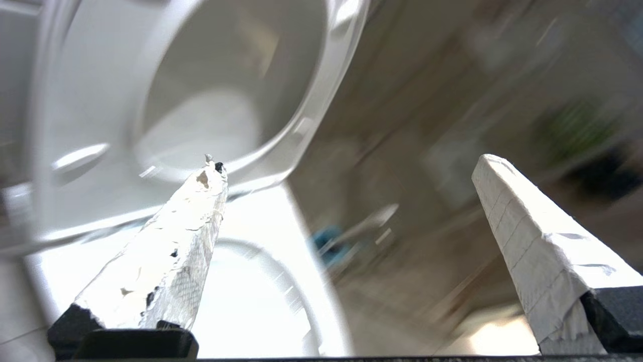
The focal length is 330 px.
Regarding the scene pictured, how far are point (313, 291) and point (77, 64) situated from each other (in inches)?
19.50

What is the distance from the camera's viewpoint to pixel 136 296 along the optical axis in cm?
7.0

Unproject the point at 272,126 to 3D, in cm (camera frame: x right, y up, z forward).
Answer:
(-7.9, 9.2, 49.9)

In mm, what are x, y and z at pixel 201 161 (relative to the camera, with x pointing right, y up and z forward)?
(-183, 38, 485)

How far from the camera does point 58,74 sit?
0.863ft

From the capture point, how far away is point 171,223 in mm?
87

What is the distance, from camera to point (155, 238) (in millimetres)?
83

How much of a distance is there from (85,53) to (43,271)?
31.8 cm

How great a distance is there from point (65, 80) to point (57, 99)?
0.021 m

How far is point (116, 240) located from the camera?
1.569 feet

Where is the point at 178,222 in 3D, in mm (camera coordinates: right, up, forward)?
(-39, -10, 88)

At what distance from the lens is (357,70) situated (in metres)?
1.044

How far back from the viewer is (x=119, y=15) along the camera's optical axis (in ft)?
0.832

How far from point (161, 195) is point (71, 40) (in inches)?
10.29

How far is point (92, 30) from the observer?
0.252m

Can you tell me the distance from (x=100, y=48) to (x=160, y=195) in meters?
0.252

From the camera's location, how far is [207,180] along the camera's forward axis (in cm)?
10.4
